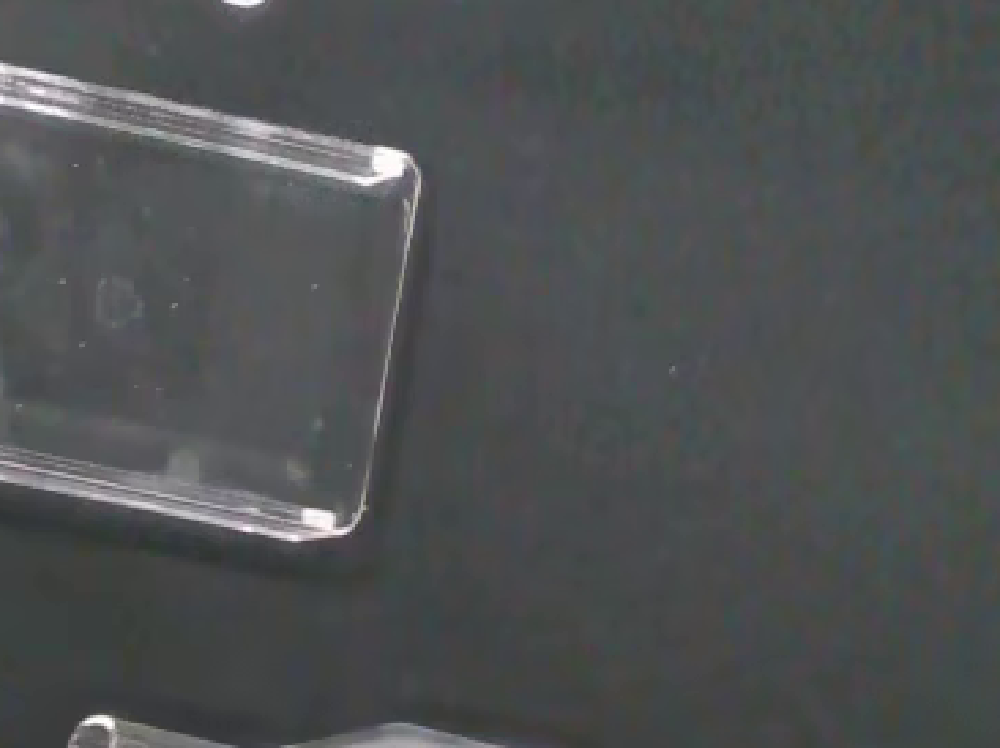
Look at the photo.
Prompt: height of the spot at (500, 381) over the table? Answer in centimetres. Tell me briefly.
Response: Relative to the table, the height of the spot at (500, 381) is 0.0 centimetres.

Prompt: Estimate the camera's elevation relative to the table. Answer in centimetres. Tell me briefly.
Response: The camera is 33.7 centimetres above the table.

